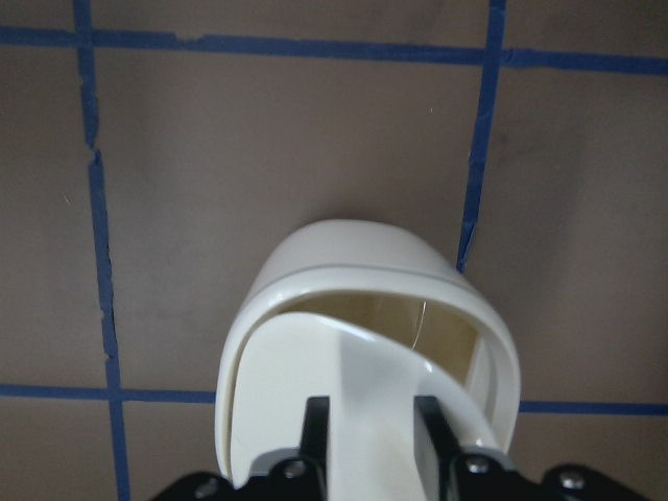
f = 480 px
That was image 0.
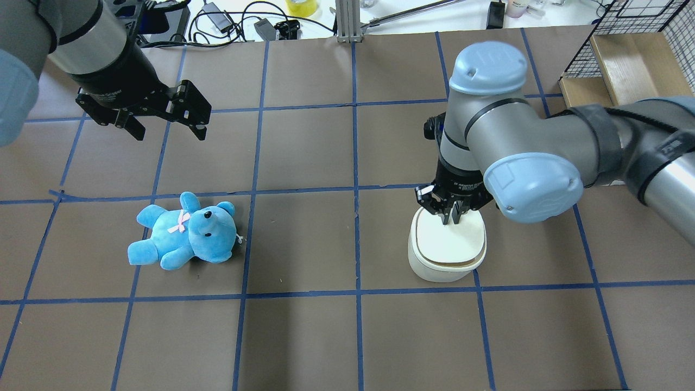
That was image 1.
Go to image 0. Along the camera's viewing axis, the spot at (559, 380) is 352 mm out.
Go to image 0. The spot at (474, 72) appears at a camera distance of 291 mm.
